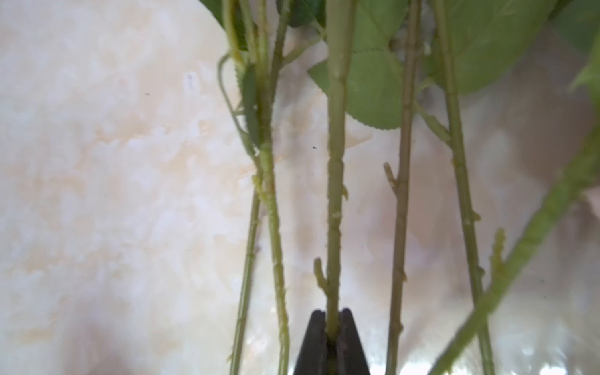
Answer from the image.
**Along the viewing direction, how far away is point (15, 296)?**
It's about 0.256 m away.

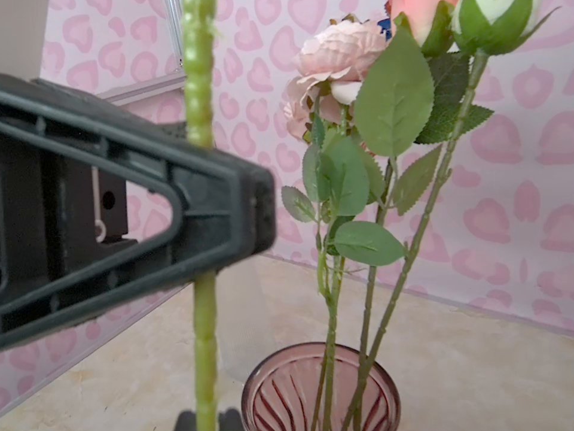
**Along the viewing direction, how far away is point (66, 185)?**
It's about 0.100 m away.

